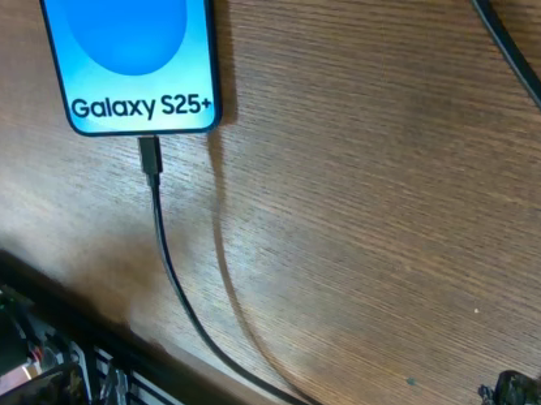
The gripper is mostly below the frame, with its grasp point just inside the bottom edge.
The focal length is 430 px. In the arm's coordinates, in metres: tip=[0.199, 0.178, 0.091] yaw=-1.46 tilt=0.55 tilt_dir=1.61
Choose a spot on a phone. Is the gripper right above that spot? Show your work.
Phone: pixel (133, 46)
Where the gripper would land: (423, 237)
Gap right in the picture: about -0.139 m
Gap up in the picture: about 0.074 m
Picture right, in the arm's axes = (cos(yaw), sin(yaw)) = (cos(-1.46), sin(-1.46)) = (0.111, -0.994)
Picture up, in the arm's axes = (-sin(yaw), cos(yaw)) = (0.994, 0.111)
Move = gap right * picture right + gap up * picture up = -0.139 * (0.111, -0.994) + 0.074 * (0.994, 0.111) = (0.058, 0.146) m
Target = tip + move = (0.199, 0.178) + (0.058, 0.146) = (0.257, 0.324) m
Distance to move = sqrt(0.058^2 + 0.146^2) = 0.157 m
Lined up (within 0.02 m)? 0.157 >= 0.02, so no
